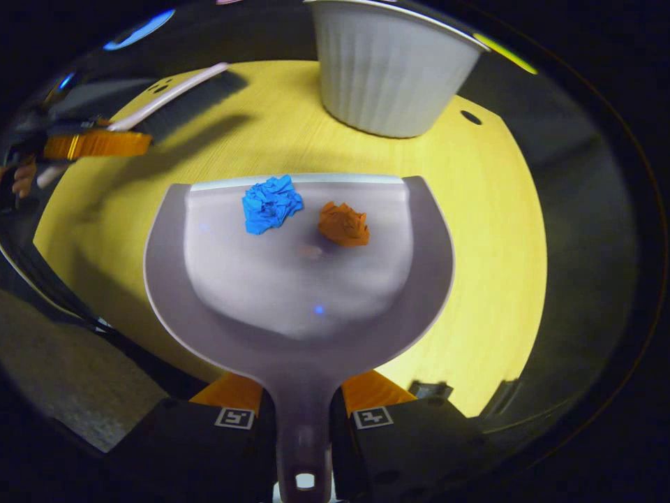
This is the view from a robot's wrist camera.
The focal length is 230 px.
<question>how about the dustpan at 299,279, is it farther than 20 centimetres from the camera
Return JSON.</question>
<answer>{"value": false}</answer>
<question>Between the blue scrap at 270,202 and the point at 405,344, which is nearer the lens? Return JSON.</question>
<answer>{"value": "point at 405,344"}</answer>
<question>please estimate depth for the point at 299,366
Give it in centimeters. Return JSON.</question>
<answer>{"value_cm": 11.6}</answer>
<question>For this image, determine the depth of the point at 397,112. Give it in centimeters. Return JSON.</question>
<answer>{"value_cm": 22.4}</answer>
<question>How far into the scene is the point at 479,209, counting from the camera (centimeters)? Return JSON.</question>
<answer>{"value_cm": 25.9}</answer>
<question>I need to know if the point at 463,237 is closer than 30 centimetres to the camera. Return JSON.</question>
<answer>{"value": true}</answer>
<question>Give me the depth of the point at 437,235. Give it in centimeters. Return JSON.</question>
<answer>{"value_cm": 14.9}</answer>
